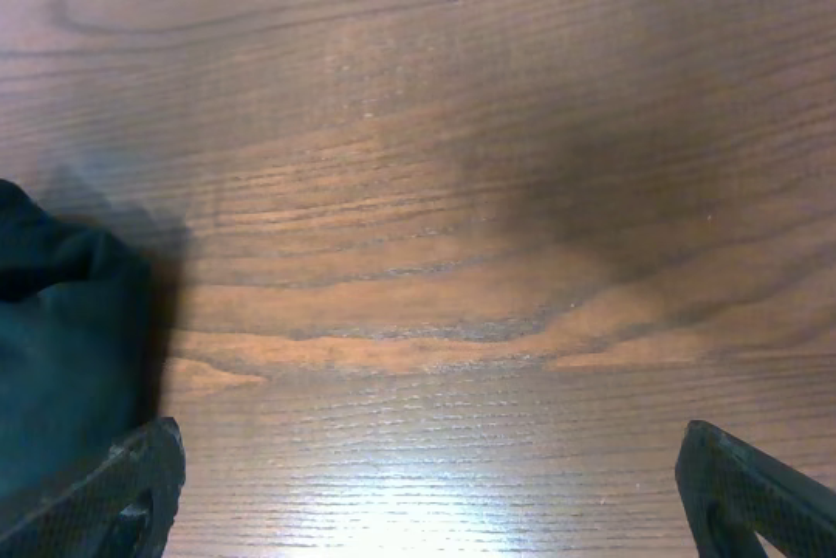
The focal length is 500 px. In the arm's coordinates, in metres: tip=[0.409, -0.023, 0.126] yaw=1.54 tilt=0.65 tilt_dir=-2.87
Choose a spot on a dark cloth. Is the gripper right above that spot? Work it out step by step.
Dark cloth: at (42, 279)
Where the gripper would land: (497, 412)
Gap right in the picture: about -0.223 m
Gap up in the picture: about 0.062 m
Picture right, in the arm's axes = (cos(yaw), sin(yaw)) = (cos(1.54), sin(1.54)) = (0.031, 1.000)
Picture up, in the arm's axes = (-sin(yaw), cos(yaw)) = (-1.000, 0.031)
Move = gap right * picture right + gap up * picture up = -0.223 * (0.031, 1.000) + 0.062 * (-1.000, 0.031) = (-0.069, -0.221) m
Target = tip + move = (0.409, -0.023) + (-0.069, -0.221) = (0.340, -0.244) m
Length of the move = sqrt((-0.069)^2 + (-0.221)^2) = 0.232 m
Lined up (within 0.02 m)? 0.232 >= 0.02, so no
